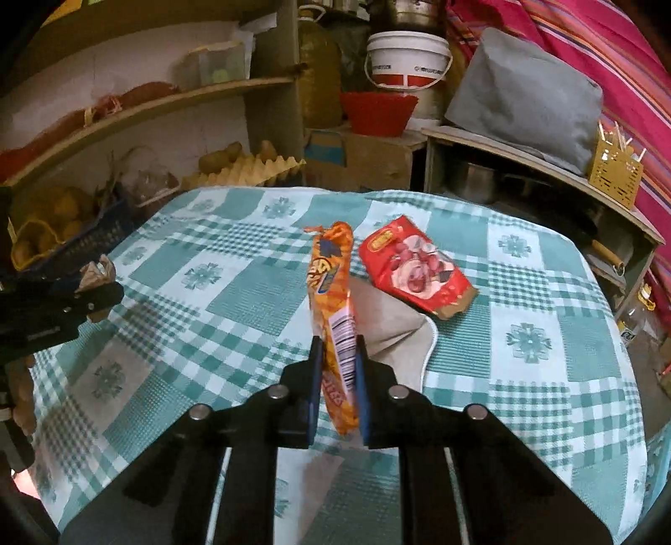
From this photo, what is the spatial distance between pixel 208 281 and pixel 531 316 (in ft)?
1.031

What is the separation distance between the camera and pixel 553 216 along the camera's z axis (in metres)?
0.545

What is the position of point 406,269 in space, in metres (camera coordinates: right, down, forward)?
(0.057, -0.004, 0.204)

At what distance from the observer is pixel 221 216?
344 millimetres

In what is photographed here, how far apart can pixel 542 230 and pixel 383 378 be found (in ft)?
1.177

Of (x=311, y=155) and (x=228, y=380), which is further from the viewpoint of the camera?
(x=311, y=155)

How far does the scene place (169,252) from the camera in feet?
0.936

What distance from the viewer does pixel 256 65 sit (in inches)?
22.46

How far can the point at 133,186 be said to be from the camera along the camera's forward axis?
17.59 inches

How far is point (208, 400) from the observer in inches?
5.68

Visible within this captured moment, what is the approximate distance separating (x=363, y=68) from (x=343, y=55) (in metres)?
0.097

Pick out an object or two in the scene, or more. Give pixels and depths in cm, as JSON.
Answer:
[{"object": "orange snack wrapper", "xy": [334, 310], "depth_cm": 11.7}, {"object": "red snack packet", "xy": [413, 268], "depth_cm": 20.5}, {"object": "red bowl", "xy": [378, 111], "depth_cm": 58.0}, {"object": "white bucket", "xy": [407, 59], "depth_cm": 58.4}, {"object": "low shelf", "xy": [545, 168], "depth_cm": 41.3}]

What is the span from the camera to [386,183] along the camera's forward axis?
59.8 centimetres

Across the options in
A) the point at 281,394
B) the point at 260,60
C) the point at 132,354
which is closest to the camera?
the point at 281,394

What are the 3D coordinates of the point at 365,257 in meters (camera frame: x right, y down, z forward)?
(0.025, -0.015, 0.220)

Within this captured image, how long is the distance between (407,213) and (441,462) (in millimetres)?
302

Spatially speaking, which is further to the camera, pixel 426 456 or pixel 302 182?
pixel 302 182

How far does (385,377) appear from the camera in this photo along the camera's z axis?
3.30 inches
